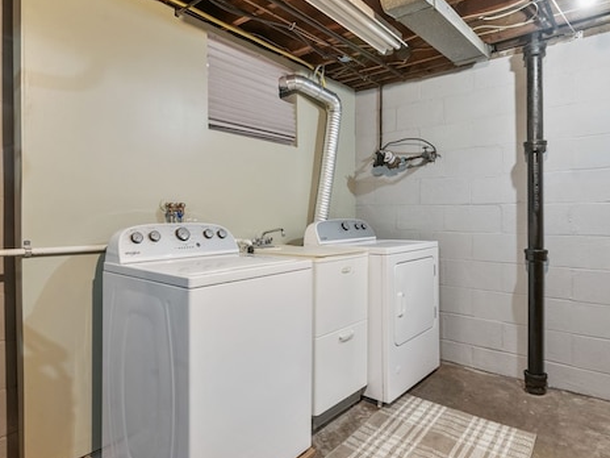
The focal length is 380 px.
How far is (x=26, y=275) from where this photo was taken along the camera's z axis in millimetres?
1738

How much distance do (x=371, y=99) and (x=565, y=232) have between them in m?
1.93

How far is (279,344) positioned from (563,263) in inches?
80.8

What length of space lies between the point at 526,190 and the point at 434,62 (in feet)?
3.96

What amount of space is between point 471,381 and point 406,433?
90 centimetres

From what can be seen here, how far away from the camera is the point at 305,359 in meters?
1.86

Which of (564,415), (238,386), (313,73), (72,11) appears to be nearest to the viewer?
(238,386)

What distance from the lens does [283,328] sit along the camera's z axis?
1727 mm

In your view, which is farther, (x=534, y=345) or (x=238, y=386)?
(x=534, y=345)

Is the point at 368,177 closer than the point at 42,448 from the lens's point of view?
No

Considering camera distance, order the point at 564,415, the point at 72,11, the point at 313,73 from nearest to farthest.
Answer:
the point at 72,11 < the point at 564,415 < the point at 313,73

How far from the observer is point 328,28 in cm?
244

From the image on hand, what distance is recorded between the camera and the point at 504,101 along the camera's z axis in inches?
108

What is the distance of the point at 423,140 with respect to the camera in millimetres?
3133

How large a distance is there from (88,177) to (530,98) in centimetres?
274

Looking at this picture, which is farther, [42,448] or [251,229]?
[251,229]

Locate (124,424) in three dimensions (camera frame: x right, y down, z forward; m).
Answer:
(-0.79, 0.86, 1.73)

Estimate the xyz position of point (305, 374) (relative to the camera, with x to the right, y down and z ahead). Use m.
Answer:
(0.01, 0.70, 1.86)

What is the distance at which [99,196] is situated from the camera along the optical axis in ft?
6.37

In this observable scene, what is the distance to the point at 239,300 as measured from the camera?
1.54 meters

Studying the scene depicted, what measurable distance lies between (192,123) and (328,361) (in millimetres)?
1585

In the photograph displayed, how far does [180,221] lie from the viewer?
2195mm

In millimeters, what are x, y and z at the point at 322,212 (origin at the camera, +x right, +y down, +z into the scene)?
(141, -130, 2950)
